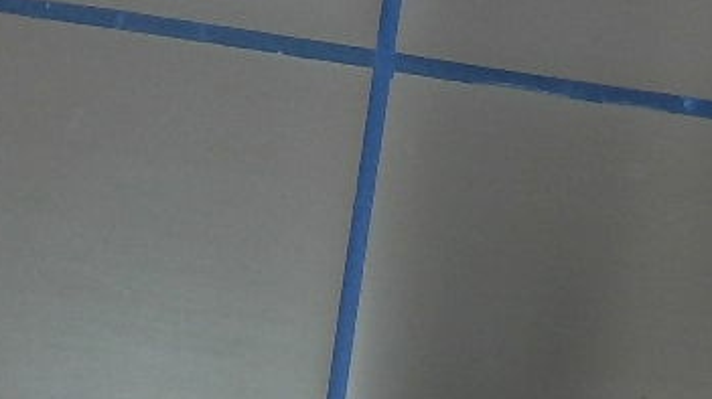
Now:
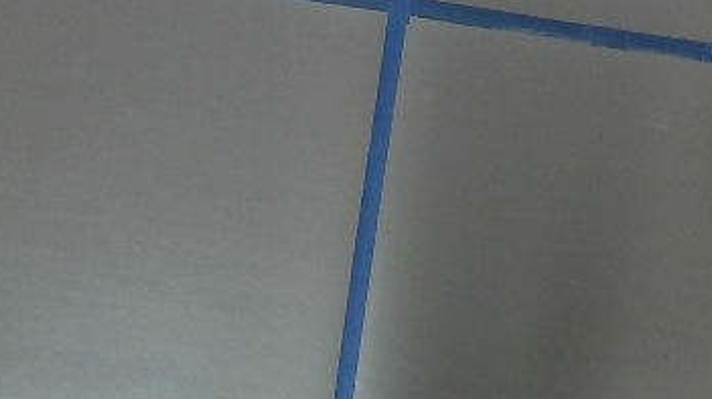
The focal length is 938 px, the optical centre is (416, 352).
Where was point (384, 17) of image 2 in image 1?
[369, 72]
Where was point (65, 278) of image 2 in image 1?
[60, 324]
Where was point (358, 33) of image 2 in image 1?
[343, 87]
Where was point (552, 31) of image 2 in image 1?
[531, 85]
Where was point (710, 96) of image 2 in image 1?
[684, 147]
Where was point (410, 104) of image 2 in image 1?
[394, 155]
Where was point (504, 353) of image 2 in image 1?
[486, 395]
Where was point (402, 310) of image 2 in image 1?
[387, 354]
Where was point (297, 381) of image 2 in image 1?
out of view
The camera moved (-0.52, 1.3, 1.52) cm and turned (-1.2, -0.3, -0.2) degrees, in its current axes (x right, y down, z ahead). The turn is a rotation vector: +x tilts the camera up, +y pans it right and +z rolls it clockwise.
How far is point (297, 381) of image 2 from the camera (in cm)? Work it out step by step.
Same point in image 1: out of view, so can't triangulate
Depth by eye ≈ 49.6 cm
